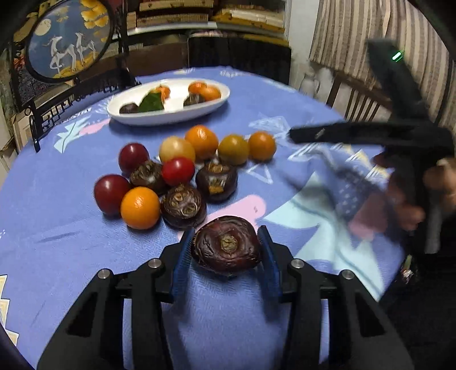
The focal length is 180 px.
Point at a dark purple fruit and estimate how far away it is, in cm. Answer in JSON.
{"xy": [225, 247], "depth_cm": 10.2}
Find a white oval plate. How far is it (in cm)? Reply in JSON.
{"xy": [174, 112], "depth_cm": 22.9}
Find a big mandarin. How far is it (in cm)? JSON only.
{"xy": [140, 206], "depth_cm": 12.6}
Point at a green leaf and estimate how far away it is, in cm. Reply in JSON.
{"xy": [151, 103], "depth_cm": 24.3}
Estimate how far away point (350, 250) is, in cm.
12.4
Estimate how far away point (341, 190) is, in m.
0.19
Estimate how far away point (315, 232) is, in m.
0.14
